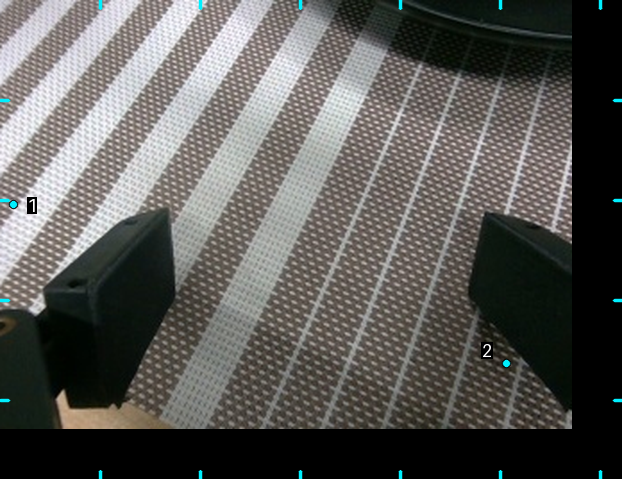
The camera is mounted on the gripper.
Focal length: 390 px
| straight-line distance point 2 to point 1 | 0.142m |
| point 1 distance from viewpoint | 0.113m |
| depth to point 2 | 0.095m |
